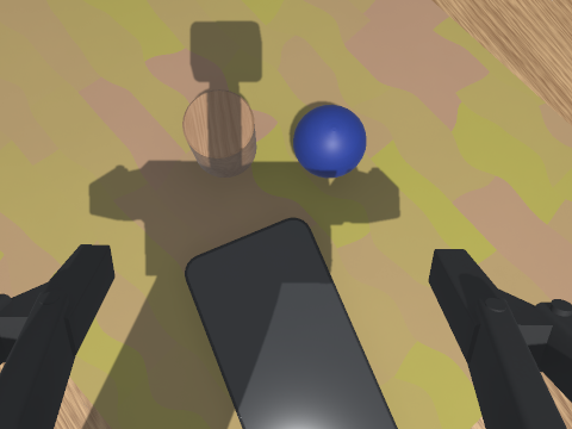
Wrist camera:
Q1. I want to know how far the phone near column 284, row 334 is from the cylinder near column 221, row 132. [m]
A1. 0.11 m

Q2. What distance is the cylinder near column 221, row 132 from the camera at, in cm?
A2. 25 cm

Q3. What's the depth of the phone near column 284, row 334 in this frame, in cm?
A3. 27 cm

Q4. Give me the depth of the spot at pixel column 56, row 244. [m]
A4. 0.28 m

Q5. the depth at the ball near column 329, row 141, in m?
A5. 0.26 m

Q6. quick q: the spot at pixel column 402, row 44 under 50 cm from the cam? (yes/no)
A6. Yes

